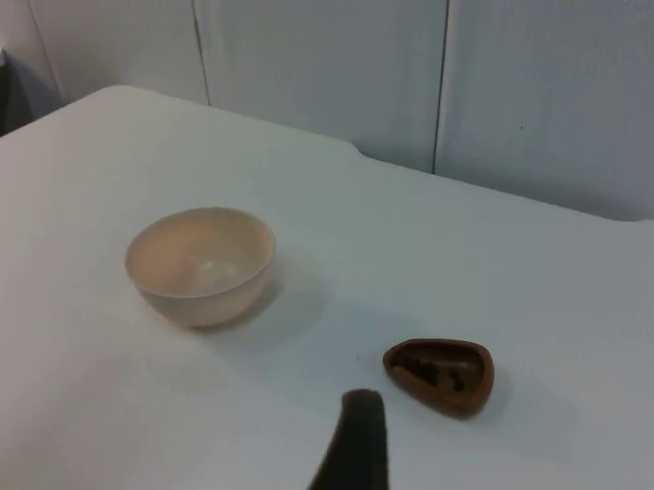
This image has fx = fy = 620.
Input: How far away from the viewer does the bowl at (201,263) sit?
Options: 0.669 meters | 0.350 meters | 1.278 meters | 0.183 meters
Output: 0.669 meters
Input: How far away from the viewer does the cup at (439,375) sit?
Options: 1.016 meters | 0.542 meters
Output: 0.542 meters
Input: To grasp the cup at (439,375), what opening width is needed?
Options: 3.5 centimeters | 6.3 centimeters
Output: 6.3 centimeters
